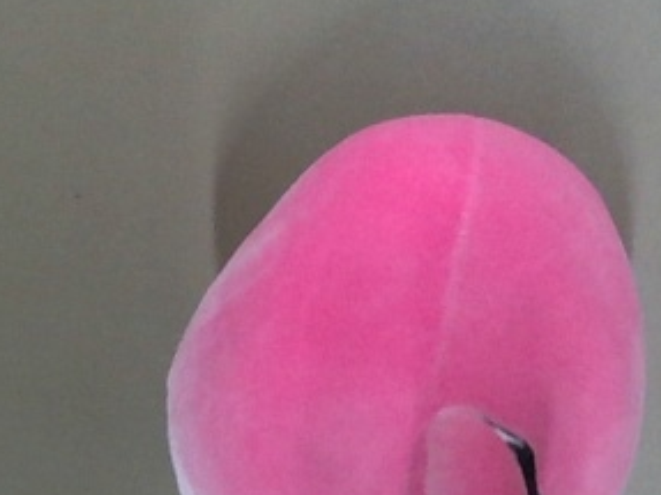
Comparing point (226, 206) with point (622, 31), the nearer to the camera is point (622, 31).
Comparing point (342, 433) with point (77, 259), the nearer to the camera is point (342, 433).
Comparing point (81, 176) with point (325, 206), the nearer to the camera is point (325, 206).
